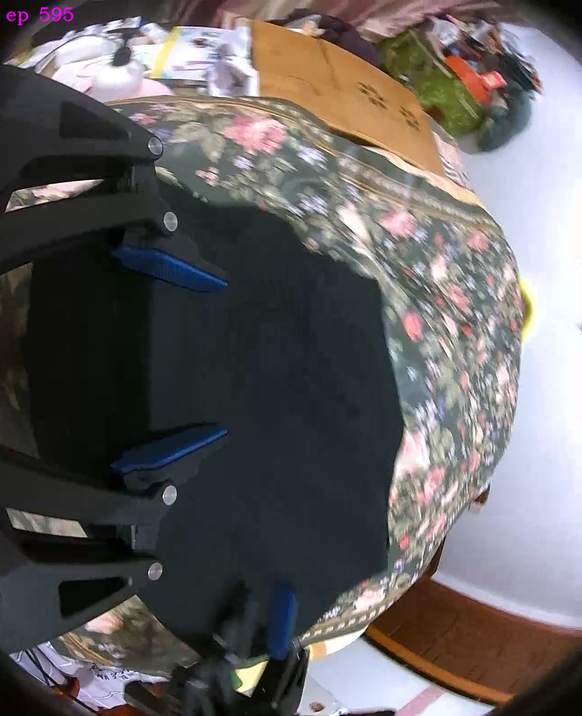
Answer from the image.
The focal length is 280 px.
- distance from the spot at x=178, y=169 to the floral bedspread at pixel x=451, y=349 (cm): 33.9
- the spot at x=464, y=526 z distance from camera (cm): 140.3
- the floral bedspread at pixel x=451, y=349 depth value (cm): 29.4
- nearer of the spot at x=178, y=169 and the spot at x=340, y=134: spot at x=178, y=169
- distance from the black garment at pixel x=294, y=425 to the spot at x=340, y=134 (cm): 44.1
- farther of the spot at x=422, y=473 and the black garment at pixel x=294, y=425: spot at x=422, y=473
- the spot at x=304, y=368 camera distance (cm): 16.1
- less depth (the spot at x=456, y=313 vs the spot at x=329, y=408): spot at x=329, y=408
